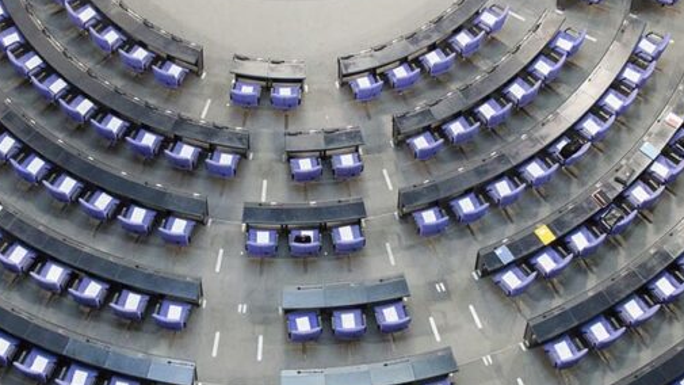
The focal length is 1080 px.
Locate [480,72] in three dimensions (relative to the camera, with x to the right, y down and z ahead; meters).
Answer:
(2.71, -2.37, 21.31)

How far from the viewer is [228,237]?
1901 cm

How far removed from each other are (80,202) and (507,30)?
920 cm

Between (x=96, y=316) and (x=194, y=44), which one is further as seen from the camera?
(x=194, y=44)

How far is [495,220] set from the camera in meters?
19.4

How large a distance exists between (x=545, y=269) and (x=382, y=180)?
345 centimetres

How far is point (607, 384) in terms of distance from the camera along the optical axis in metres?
17.6

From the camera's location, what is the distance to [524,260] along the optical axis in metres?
18.4

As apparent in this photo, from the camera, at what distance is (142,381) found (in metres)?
17.0

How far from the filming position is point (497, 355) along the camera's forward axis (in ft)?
58.7

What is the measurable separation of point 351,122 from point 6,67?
6874 mm

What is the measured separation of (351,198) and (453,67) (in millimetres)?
3680

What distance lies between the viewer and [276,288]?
1851 cm

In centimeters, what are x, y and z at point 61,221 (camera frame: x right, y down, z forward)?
(-498, 51, 1900)

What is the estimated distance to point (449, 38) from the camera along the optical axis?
69.0 feet

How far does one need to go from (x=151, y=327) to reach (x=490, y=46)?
8.85 meters

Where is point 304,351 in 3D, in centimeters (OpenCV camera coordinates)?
(-63, 261, 1789)

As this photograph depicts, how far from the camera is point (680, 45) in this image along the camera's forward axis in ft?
70.5

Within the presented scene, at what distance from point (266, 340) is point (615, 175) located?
6.73 meters

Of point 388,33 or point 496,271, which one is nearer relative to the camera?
point 496,271
